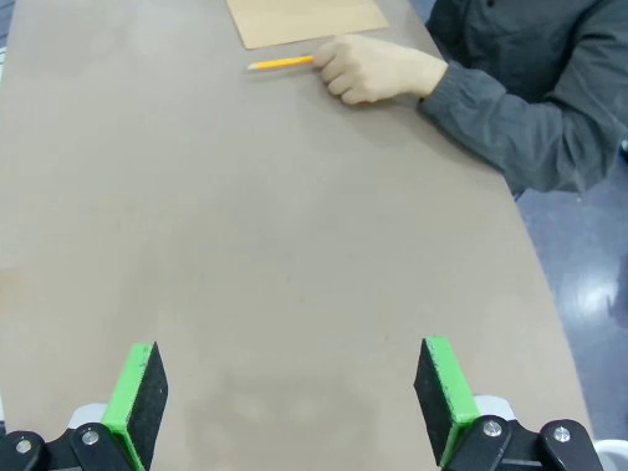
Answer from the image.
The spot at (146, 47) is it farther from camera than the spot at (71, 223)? Yes
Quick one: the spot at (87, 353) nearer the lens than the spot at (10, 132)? Yes
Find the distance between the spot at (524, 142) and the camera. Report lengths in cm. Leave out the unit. 47.2
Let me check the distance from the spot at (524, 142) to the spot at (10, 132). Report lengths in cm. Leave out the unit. 60.7
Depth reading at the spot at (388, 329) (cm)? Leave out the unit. 42.9
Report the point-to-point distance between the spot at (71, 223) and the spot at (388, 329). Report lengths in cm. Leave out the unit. 34.0
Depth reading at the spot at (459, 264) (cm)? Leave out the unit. 46.4
